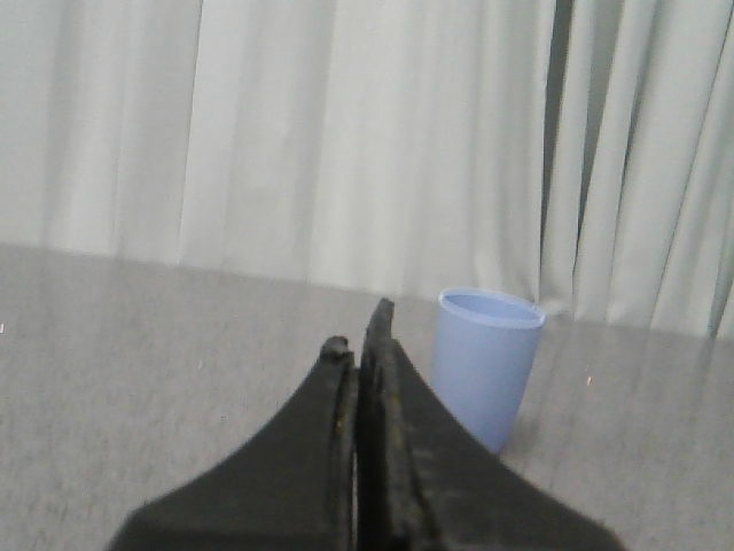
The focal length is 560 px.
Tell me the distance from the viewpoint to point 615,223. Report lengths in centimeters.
82.2 centimeters.
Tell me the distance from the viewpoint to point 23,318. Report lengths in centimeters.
54.1 centimeters.
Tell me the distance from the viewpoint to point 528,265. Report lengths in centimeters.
81.4 centimeters.
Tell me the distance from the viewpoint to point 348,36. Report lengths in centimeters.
74.7 centimeters.
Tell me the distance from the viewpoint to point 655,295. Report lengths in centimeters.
84.5 centimeters.
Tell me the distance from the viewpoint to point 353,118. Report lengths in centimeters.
76.9 centimeters.
